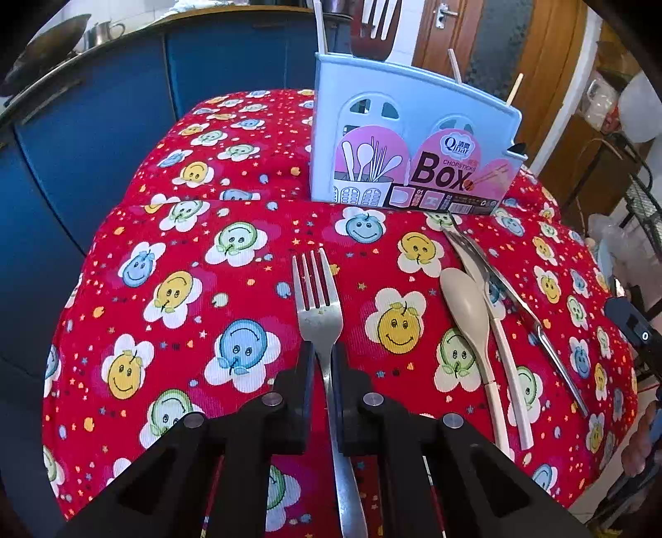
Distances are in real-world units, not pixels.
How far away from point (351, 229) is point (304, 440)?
137mm

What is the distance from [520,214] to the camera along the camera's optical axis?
235 mm

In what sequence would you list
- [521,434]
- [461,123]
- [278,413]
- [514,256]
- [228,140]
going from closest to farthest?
[278,413]
[521,434]
[461,123]
[514,256]
[228,140]

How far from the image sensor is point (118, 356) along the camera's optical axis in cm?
10.9

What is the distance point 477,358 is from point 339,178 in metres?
0.15

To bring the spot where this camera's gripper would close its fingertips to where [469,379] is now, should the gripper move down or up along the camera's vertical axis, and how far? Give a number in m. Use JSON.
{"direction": "down", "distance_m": 0.019}

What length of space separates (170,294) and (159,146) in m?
0.21

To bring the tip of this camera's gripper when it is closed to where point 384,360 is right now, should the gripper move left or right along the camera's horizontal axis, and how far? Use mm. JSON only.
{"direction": "right", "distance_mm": 31}

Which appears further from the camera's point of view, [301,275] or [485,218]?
[485,218]

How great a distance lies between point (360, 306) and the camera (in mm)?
142

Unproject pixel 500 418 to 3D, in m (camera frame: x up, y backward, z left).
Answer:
(-0.074, -0.102, -0.096)

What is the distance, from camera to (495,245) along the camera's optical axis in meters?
0.18

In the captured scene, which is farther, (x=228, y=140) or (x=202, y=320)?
(x=228, y=140)

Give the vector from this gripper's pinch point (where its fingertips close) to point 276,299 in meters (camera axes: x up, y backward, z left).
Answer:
(0.026, -0.009, 0.027)

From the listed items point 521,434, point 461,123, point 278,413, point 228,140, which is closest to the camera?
point 278,413

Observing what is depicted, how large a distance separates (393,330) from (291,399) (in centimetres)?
7.5

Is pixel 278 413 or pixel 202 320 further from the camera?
pixel 202 320

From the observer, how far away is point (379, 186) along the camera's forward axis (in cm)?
17.7

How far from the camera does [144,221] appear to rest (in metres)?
0.17

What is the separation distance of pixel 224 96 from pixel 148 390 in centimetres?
45.8

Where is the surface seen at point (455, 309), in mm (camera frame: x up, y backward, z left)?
(-15, -137, -77)

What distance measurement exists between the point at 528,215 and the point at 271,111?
1.201 feet

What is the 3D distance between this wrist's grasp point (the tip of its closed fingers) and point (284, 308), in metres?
0.03

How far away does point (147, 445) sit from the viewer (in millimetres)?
87

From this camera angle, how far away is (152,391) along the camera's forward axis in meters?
0.10

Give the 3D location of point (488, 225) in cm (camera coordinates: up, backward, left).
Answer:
(5.3, -19.4, -14.9)

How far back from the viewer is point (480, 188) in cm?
18.0
